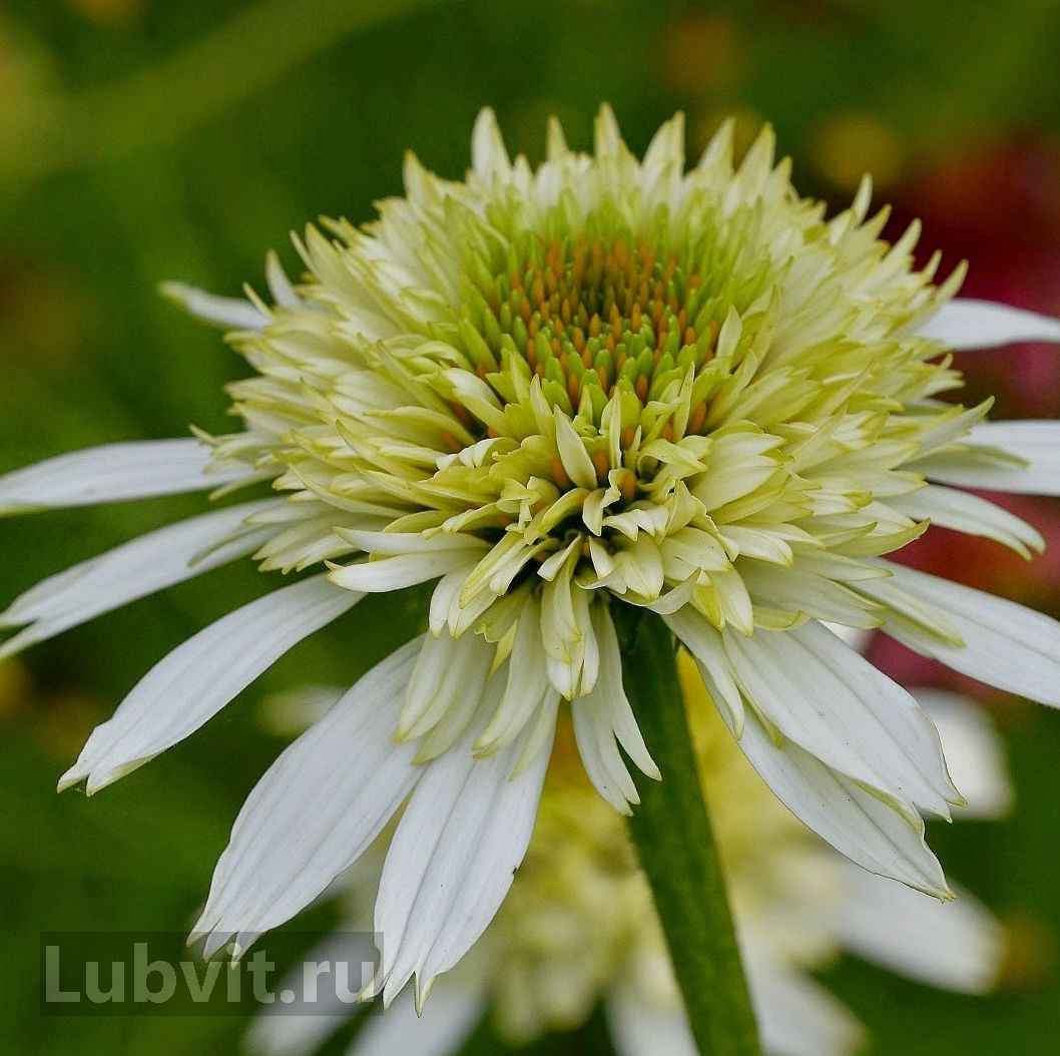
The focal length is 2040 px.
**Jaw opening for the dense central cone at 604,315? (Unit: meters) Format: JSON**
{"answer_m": 0.02}

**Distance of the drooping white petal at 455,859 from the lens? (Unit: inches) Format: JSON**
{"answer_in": 6}

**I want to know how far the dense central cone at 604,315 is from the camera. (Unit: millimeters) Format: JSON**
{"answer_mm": 164}

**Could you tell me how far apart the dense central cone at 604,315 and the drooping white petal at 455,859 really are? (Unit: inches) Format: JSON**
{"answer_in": 2}

